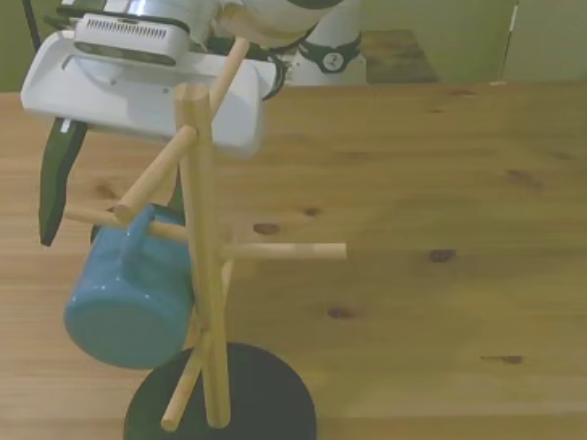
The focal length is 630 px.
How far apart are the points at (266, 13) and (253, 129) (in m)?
0.14
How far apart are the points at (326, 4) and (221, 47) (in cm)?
10.7
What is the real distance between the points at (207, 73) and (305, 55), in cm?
12.2
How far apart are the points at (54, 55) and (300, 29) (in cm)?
21.3
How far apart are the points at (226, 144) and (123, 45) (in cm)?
11.7
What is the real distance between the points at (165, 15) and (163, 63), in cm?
3.9
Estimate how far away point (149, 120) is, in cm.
49.2
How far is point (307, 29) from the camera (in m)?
0.56
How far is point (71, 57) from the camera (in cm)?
52.5
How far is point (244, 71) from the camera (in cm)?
49.4
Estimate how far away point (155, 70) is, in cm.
50.9
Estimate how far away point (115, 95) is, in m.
0.50
